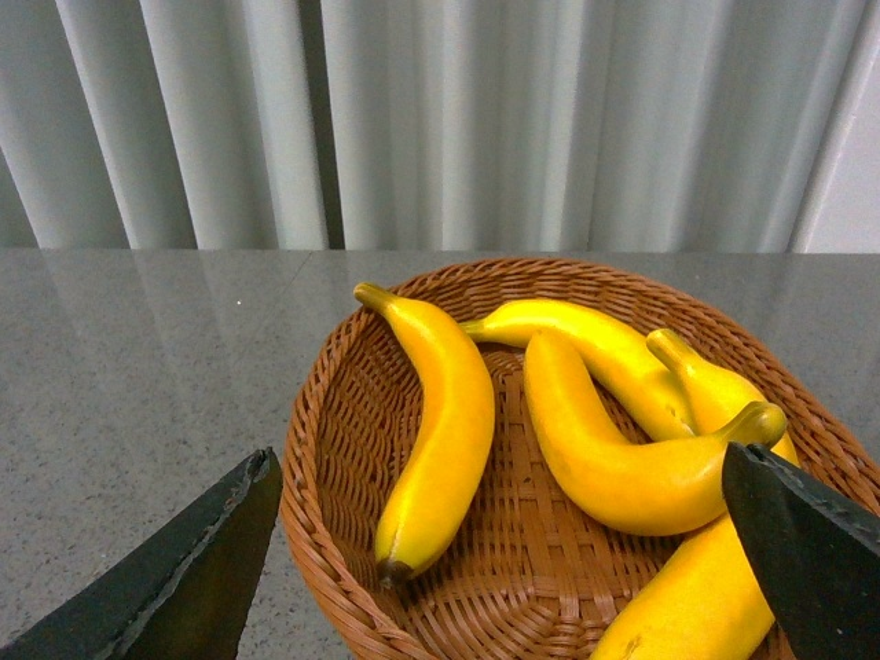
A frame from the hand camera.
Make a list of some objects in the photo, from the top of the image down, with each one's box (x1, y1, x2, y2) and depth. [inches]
- white curtain: [0, 0, 877, 252]; 22.5 in
- brown wicker basket: [280, 258, 880, 659]; 9.7 in
- yellow banana: [353, 283, 495, 587]; 9.4 in
- yellow banana: [462, 298, 693, 440]; 13.4 in
- yellow banana: [591, 329, 798, 660]; 7.4 in
- yellow banana: [524, 330, 786, 535]; 8.4 in

